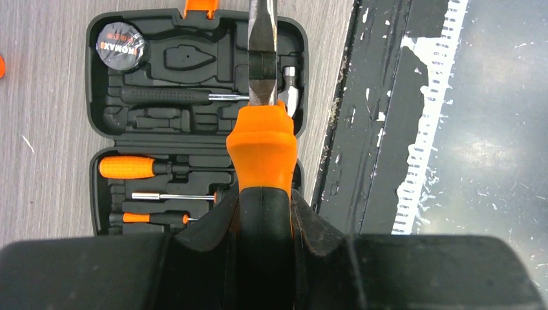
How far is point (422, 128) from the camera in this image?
1.166 feet

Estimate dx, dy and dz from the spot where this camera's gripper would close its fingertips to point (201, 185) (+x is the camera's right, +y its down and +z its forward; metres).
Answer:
(-0.084, 0.018, 0.190)

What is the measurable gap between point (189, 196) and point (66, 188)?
17.1 cm

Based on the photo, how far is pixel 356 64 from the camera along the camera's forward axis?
349mm

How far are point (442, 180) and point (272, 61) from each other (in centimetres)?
36.2

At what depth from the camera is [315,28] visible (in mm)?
344

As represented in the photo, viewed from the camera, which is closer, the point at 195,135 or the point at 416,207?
the point at 195,135

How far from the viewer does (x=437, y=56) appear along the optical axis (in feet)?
1.133

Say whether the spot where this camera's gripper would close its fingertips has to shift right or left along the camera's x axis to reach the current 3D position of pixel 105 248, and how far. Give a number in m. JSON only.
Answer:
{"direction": "left", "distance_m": 0.017}

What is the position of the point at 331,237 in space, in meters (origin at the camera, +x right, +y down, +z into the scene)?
(0.016, 0.022, 0.076)

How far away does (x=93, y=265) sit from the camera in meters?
0.032

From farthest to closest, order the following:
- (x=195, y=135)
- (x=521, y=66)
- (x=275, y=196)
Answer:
(x=521, y=66), (x=195, y=135), (x=275, y=196)

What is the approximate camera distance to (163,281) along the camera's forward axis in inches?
1.67

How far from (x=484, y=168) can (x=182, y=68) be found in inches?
15.89

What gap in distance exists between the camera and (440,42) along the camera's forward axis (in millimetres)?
344

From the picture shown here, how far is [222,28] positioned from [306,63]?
0.105 m

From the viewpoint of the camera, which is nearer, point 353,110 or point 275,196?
point 275,196

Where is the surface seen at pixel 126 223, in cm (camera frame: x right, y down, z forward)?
(-18.2, 8.5, 34.3)

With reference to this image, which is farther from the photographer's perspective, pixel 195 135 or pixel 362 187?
pixel 362 187

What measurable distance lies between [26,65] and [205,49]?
0.227m

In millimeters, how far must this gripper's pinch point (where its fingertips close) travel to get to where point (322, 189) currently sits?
230

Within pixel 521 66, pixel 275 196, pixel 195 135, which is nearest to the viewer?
pixel 275 196

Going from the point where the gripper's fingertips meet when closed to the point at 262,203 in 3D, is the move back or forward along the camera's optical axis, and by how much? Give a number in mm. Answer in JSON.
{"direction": "back", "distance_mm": 60}

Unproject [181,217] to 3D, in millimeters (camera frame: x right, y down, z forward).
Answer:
(-114, 76, 343)

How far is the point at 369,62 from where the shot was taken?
0.348 m

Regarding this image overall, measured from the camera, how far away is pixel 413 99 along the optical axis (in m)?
0.351

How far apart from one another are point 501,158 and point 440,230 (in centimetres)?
12.2
